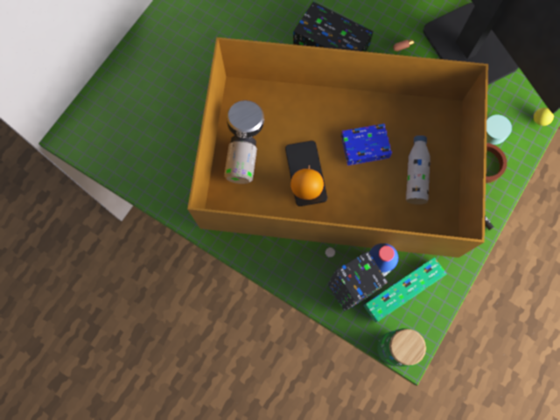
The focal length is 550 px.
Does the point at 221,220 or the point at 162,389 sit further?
the point at 162,389

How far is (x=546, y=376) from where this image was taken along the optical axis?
6.223 feet

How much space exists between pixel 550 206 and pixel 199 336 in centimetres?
137.4

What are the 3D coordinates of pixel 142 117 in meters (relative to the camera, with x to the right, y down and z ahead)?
(-0.341, -0.228, 1.368)

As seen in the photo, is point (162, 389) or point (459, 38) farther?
point (162, 389)

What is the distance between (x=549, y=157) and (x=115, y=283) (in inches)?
66.70

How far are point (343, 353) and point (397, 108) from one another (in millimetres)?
938

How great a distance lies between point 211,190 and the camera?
131.3 cm

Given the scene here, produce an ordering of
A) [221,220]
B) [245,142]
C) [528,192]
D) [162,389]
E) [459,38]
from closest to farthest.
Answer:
[221,220] → [245,142] → [459,38] → [162,389] → [528,192]

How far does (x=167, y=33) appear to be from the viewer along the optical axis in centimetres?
143.0

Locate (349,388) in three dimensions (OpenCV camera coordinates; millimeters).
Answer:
(238, 612, 1893)

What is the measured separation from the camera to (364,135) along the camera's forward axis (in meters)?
1.312

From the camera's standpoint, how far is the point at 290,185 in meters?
1.314

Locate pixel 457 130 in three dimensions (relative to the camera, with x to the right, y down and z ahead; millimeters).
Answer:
(431, -193, 1347)

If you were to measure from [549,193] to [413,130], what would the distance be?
3.285 ft

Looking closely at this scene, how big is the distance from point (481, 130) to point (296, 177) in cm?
41.2

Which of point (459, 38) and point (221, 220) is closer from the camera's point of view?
point (221, 220)

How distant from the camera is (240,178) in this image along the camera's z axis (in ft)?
4.163

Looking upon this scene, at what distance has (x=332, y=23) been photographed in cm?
136.3

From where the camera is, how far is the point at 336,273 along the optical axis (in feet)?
3.488

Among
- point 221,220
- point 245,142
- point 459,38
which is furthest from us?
point 459,38

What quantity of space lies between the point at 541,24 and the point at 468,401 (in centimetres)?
127.7

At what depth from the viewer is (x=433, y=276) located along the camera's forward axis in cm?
122.2
